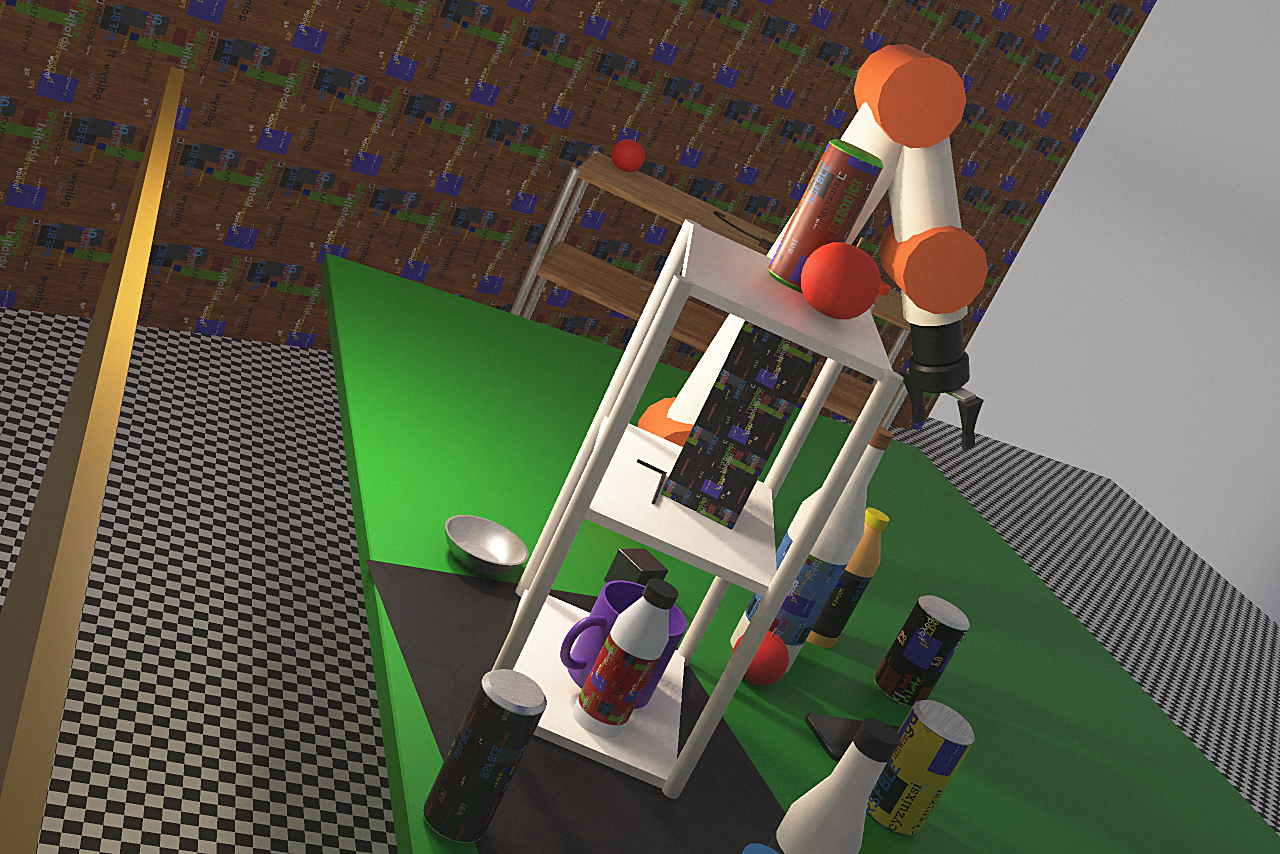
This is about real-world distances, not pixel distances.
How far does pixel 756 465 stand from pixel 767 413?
50mm

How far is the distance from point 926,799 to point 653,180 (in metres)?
1.839

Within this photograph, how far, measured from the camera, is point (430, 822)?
1054 mm

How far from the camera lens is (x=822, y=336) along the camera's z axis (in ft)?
3.653

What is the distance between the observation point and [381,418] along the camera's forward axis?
5.620ft

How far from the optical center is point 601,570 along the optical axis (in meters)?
1.591

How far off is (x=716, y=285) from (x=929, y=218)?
0.569 m

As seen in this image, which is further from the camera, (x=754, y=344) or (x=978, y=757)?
(x=978, y=757)

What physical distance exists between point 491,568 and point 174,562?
5.369 feet

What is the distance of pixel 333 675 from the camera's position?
2730mm

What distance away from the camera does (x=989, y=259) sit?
6.030 metres

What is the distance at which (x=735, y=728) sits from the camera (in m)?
1.396

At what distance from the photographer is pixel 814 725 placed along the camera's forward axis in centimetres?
145.6

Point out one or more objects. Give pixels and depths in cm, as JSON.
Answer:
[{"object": "can", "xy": [919, 767], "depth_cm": 131.5}, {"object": "hex key", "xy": [661, 479], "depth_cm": 128.0}]

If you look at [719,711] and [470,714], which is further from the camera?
[719,711]

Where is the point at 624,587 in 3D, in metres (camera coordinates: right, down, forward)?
(-0.015, 0.160, 1.360)

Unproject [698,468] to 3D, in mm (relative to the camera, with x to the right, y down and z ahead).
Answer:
(53, 38, 1241)

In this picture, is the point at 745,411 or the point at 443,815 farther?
the point at 745,411
